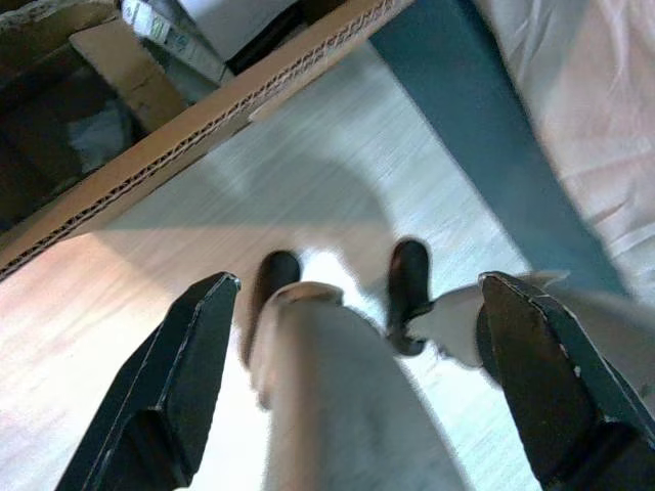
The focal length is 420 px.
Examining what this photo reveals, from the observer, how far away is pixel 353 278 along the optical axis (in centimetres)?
64.2

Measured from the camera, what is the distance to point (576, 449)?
0.073m

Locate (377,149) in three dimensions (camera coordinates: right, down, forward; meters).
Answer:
(0.071, -0.144, 0.633)

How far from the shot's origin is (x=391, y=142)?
0.638 m

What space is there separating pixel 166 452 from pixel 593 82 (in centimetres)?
45.6

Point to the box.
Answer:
[195, 123]

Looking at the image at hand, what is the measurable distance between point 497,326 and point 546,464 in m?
0.033

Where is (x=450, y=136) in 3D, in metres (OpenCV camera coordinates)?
(0.188, -0.169, 0.649)

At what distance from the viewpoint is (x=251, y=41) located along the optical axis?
20.48 inches

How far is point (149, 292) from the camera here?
564 millimetres

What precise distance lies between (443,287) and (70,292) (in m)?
0.552

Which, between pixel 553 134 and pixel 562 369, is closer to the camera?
pixel 562 369

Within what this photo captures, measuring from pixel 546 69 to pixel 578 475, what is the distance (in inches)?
17.20

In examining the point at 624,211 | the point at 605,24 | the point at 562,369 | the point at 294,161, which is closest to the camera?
the point at 562,369

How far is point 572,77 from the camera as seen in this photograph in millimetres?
398

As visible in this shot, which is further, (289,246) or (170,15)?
(289,246)

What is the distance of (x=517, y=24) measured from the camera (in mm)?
409

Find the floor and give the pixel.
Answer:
(307, 175)

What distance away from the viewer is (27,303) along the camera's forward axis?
53.9 centimetres
